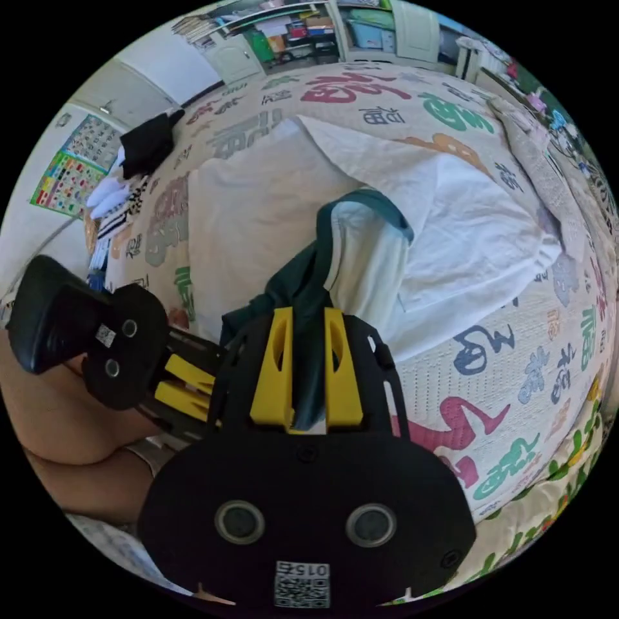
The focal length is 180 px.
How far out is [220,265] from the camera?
22.6 centimetres

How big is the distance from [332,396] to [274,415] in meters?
0.02

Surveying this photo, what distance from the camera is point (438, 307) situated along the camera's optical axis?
0.17 metres

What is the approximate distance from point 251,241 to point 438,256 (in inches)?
8.80

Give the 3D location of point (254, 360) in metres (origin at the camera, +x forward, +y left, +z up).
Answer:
(0.080, 0.026, -0.021)

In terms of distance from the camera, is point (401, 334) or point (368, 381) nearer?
point (368, 381)

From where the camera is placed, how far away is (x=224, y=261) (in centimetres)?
22.4

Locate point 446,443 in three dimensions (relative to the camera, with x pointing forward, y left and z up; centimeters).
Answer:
(16.2, -18.1, -16.9)

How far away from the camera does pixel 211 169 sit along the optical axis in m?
0.24

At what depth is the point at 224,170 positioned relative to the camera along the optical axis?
0.753ft

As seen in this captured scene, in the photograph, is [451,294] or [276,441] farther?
[451,294]

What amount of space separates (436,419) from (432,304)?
139 mm

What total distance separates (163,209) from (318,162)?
333 millimetres

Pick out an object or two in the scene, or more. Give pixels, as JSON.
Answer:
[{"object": "shirt", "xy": [361, 258]}, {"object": "bed", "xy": [516, 387]}]

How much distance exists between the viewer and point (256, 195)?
21.4cm

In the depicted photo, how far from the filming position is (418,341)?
0.567ft

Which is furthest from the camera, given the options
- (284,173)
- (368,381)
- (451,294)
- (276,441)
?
(284,173)

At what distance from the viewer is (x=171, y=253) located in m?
0.26
